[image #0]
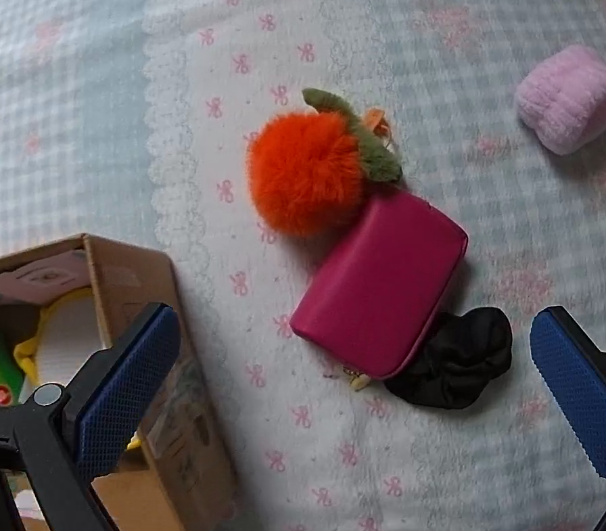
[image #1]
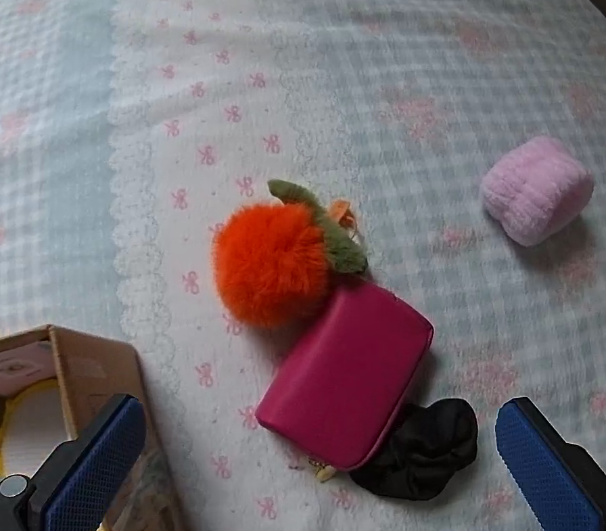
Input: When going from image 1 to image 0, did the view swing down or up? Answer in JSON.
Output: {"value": "down"}
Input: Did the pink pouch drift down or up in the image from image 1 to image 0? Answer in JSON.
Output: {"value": "up"}
